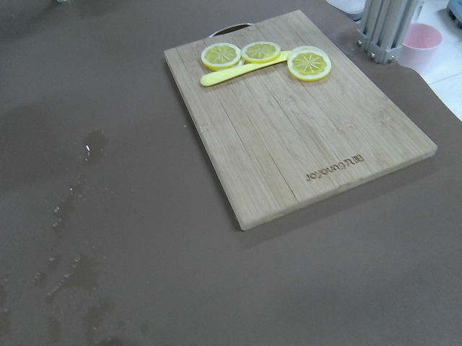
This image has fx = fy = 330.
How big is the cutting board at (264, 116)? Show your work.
Physical size ~ 23.9 cm
Edges: (202, 141), (367, 76)
Apparent size = sqrt((367 - 202)**2 + (141 - 76)**2) = 177 px
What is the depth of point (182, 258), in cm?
34.3
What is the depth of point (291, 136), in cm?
40.1
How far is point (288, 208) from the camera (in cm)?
34.9
